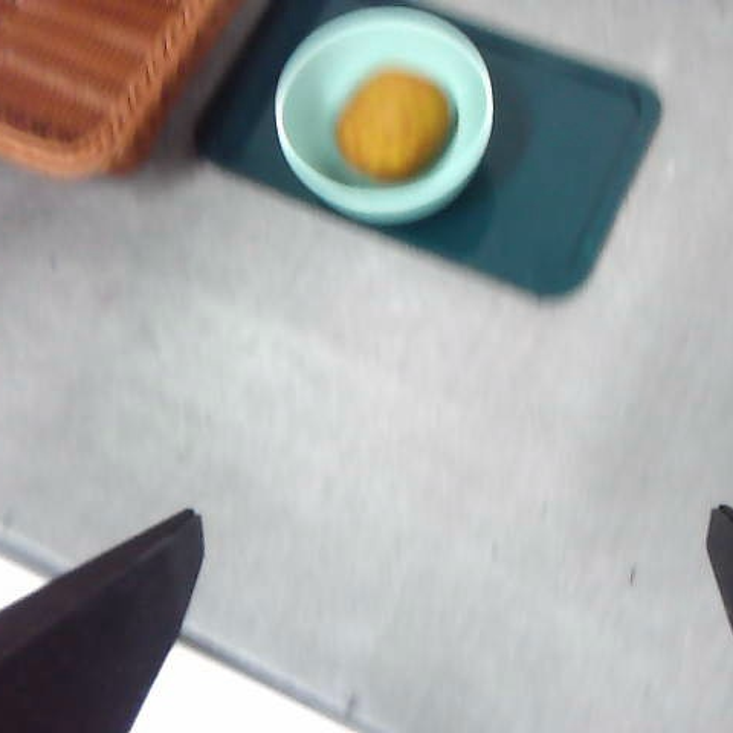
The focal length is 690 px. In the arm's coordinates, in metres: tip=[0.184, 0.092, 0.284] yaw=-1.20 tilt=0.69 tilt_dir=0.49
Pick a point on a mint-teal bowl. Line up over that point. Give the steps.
Mint-teal bowl: at (309, 92)
Going straight down, the gripper lands at: (497, 568)
Error right in the image ≈ -0.104 m
Error up in the image ≈ 0.260 m
Image right, in the arm's axes = (cos(yaw), sin(yaw)) = (cos(-1.20), sin(-1.20)) = (0.362, -0.932)
Image up, in the arm's axes = (-sin(yaw), cos(yaw)) = (0.932, 0.362)
Move = error right · image right + error up · image up = -0.104 · (0.362, -0.932) + 0.260 · (0.932, 0.362) = (0.205, 0.191) m
Goal = tip + move = (0.184, 0.092) + (0.205, 0.191) = (0.389, 0.283) m
Length of the move = √(0.205² + 0.191²) = 0.280 m
Lined up before the move (within 0.02 m)? 0.280 ≥ 0.02, so no
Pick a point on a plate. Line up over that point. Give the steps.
Plate: at (565, 170)
Going straight down, the gripper lands at: (497, 568)
Error right in the image ≈ 0.045 m
Error up in the image ≈ 0.238 m
Image right, in the arm's axes = (cos(yaw), sin(yaw)) = (cos(-1.20), sin(-1.20)) = (0.362, -0.932)
Image up, in the arm's axes = (-sin(yaw), cos(yaw)) = (0.932, 0.362)
Move = error right · image right + error up · image up = 0.045 · (0.362, -0.932) + 0.238 · (0.932, 0.362) = (0.238, 0.044) m
Goal = tip + move = (0.184, 0.092) + (0.238, 0.044) = (0.422, 0.136) m
Length of the move = √(0.238² + 0.044²) = 0.242 m
Lined up before the move (within 0.02 m)? 0.242 ≥ 0.02, so no
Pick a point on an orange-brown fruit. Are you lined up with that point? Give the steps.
Orange-brown fruit: at (394, 125)
Going straight down, the gripper lands at: (497, 568)
Error right in the image ≈ -0.054 m
Error up in the image ≈ 0.237 m
Image right, in the arm's axes = (cos(yaw), sin(yaw)) = (cos(-1.20), sin(-1.20)) = (0.362, -0.932)
Image up, in the arm's axes = (-sin(yaw), cos(yaw)) = (0.932, 0.362)
Move = error right · image right + error up · image up = -0.054 · (0.362, -0.932) + 0.237 · (0.932, 0.362) = (0.201, 0.136) m
Goal = tip + move = (0.184, 0.092) + (0.201, 0.136) = (0.385, 0.228) m
Length of the move = √(0.201² + 0.136²) = 0.243 m
Lined up (within 0.02 m)? 0.243 ≥ 0.02, so no
